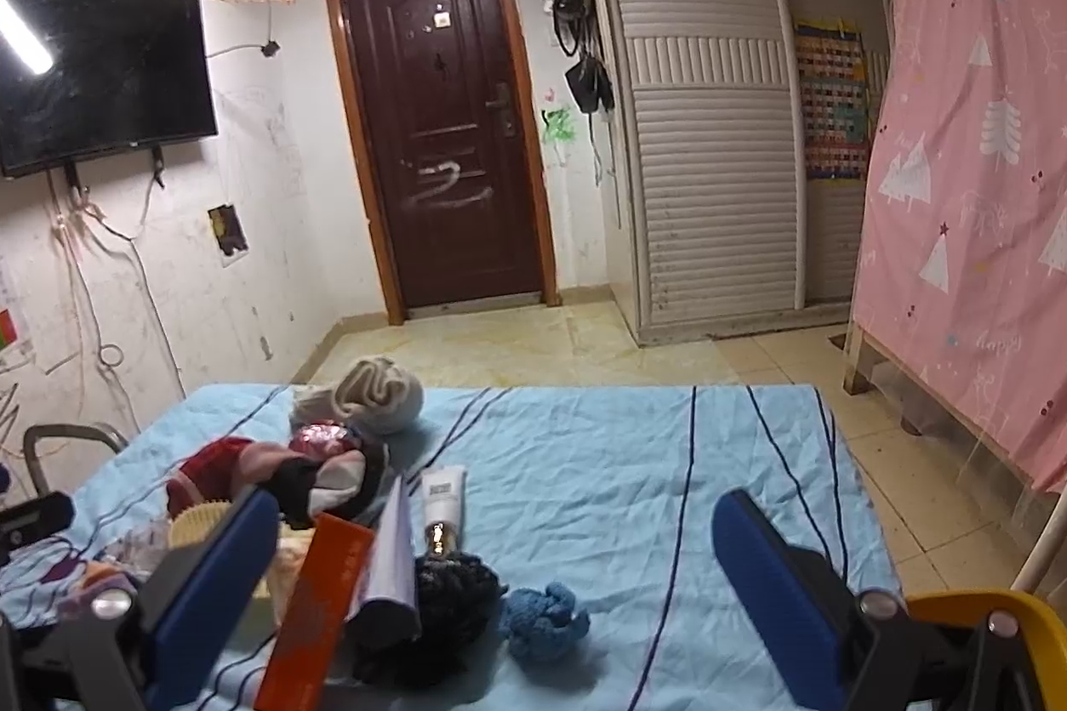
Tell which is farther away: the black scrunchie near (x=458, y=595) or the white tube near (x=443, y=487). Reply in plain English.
It would be the white tube.
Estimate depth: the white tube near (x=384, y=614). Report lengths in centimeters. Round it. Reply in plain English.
About 16 centimetres.
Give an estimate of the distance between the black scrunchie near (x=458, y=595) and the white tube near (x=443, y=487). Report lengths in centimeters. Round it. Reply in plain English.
Around 11 centimetres, point to point.
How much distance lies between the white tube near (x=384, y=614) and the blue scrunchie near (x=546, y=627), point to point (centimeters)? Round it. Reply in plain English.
About 7 centimetres.
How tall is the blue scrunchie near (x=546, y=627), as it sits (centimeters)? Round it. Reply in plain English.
I'd say 3 centimetres.
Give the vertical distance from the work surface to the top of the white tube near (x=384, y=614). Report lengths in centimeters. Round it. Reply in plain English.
Its top is 7 centimetres up.
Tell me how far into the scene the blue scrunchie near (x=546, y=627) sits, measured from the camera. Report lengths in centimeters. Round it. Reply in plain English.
I'd say 19 centimetres.
